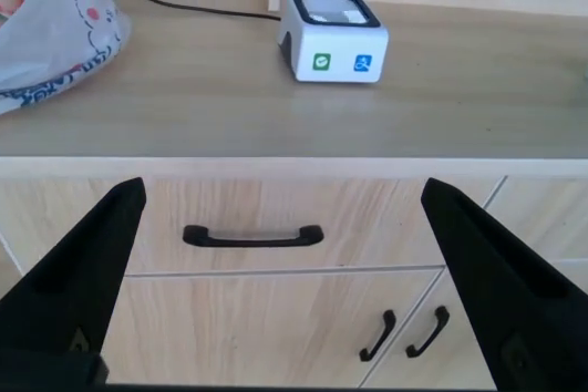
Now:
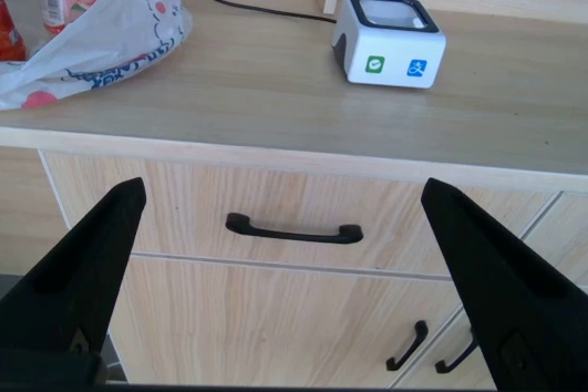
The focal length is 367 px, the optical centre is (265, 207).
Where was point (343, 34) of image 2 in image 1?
[288, 33]
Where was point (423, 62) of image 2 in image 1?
[368, 57]
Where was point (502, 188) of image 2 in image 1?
[452, 178]
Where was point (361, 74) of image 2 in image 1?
[309, 72]
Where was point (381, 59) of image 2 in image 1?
[327, 56]
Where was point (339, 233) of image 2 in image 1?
[300, 235]
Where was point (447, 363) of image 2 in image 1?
[417, 347]
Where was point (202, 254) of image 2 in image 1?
[162, 270]
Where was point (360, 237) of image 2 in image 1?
[321, 237]
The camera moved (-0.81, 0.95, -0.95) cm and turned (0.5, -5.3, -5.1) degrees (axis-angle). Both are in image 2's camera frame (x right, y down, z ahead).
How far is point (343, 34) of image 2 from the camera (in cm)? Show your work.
Same point in image 1: (288, 33)
Lens distortion: small
Without the rotation = (288, 33) rotated by (-0.5, 5.3, 5.1) degrees = (338, 39)
Shift in x = 338 - 343 = -5 px, too small to triangulate
Estimated depth ≈ 41.1 cm
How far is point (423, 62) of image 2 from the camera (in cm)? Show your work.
Same point in image 1: (368, 57)
Lens distortion: small
Without the rotation = (368, 57) rotated by (-0.5, 5.3, 5.1) degrees = (419, 67)
Shift in y = 67 - 62 = 5 px, too small to triangulate
Estimated depth ≈ 37.9 cm
